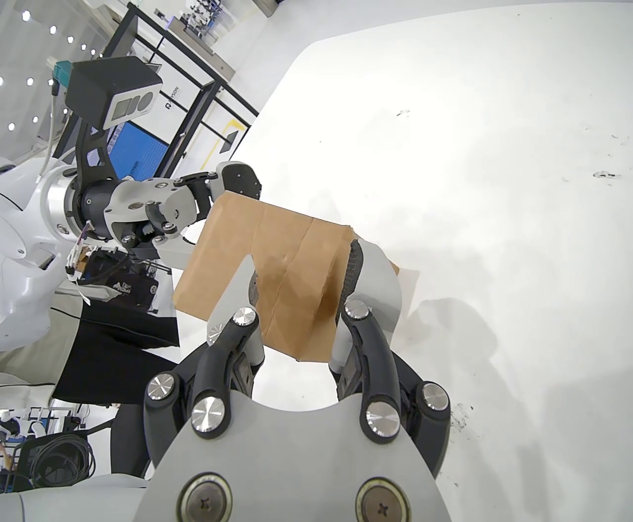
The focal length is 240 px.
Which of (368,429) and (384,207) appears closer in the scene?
(368,429)

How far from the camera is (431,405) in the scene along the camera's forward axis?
6.5 cm

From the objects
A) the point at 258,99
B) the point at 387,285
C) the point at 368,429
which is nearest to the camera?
the point at 368,429

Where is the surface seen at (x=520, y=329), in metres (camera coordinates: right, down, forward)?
(0.120, 0.042, 0.124)

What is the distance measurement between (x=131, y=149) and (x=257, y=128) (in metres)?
3.729

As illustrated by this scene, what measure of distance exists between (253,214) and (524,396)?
0.584ft

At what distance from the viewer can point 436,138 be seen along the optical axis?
7.92 inches

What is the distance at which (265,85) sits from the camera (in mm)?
2300

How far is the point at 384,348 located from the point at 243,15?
5170mm

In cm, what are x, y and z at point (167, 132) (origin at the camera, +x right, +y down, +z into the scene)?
(-195.3, -174.2, 331.4)

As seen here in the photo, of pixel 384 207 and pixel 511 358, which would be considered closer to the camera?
pixel 511 358

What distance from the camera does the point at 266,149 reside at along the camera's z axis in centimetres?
43.8

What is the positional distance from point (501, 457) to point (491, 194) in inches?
6.19

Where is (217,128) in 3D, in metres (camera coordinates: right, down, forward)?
(-1.046, -1.499, 2.785)

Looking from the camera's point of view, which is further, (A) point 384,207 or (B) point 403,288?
(A) point 384,207

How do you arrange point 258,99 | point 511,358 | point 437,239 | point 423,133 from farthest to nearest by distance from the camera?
point 258,99
point 423,133
point 437,239
point 511,358

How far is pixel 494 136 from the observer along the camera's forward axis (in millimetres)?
167

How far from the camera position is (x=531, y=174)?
143 mm

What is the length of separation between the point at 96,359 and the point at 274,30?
3806mm

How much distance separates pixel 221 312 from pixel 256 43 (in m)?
4.300

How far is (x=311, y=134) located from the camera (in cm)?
34.7

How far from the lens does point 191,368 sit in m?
0.079

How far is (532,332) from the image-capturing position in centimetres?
12.0
